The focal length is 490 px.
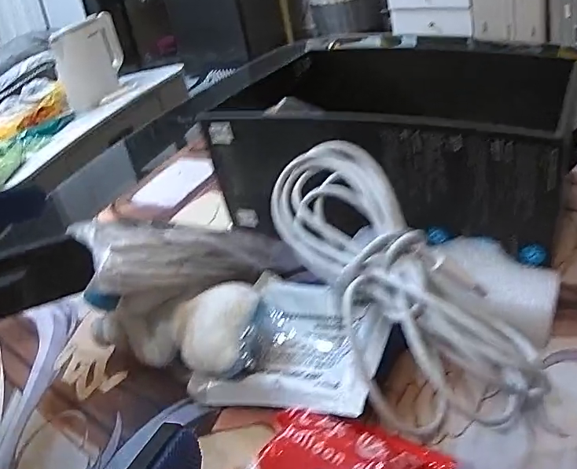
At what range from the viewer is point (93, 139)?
1.091 m

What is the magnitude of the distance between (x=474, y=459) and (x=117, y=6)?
3448 mm

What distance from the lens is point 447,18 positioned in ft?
6.584

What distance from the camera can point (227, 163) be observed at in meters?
0.266

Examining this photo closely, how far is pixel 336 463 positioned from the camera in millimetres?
140

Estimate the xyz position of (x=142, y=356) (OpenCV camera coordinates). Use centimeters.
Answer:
(-7.1, 5.4, 21.7)

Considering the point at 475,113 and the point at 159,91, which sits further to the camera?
the point at 159,91

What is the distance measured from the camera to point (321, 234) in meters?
0.198

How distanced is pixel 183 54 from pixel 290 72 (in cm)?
279.4

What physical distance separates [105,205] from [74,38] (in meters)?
1.006

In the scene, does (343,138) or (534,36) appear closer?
(343,138)

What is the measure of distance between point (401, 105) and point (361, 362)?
220 millimetres

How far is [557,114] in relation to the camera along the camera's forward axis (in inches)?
10.21

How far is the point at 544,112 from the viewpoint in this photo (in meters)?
0.264

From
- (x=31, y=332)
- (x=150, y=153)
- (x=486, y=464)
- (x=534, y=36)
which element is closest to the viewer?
(x=486, y=464)

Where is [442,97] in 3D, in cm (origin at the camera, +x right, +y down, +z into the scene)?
(9.8, -9.3, 30.3)

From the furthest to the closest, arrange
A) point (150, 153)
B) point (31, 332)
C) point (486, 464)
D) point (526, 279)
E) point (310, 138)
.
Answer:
point (150, 153) → point (31, 332) → point (310, 138) → point (526, 279) → point (486, 464)

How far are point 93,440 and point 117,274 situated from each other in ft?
0.274

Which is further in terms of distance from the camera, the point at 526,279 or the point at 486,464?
the point at 526,279

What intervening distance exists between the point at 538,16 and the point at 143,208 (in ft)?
6.664

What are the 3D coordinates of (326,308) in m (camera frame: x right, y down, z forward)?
(0.016, 0.031, 0.197)

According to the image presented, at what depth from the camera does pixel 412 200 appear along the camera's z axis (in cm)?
21.9

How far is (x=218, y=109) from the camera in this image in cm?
28.0
